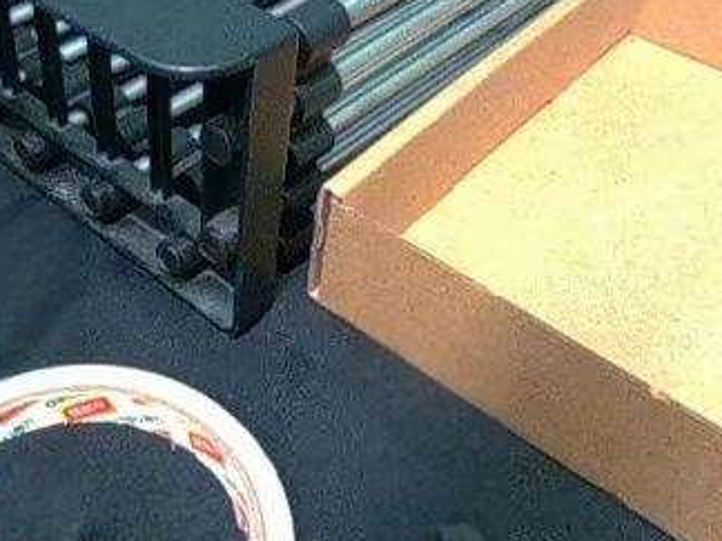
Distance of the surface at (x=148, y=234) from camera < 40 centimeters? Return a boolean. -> true
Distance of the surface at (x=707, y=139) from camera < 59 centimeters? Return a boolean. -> true
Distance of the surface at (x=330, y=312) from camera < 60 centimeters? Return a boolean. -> true
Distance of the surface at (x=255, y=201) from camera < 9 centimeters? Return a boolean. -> false
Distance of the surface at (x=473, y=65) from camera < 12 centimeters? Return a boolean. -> false
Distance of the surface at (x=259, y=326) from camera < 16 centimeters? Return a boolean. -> false
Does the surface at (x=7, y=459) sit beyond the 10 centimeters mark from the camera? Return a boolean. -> true
